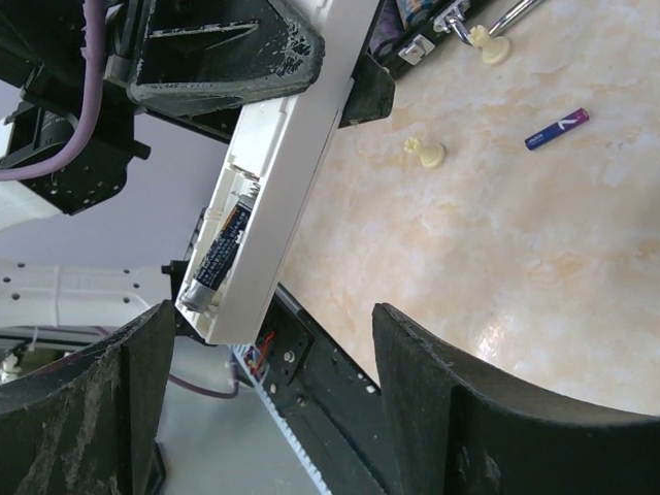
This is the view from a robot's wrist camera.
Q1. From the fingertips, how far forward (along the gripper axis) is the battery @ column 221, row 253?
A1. About 0.015 m.

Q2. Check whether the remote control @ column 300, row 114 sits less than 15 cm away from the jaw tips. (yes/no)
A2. Yes.

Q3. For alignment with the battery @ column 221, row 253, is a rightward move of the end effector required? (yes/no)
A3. No.

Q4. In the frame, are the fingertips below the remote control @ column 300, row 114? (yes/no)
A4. Yes.

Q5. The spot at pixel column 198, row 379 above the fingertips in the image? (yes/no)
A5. No.

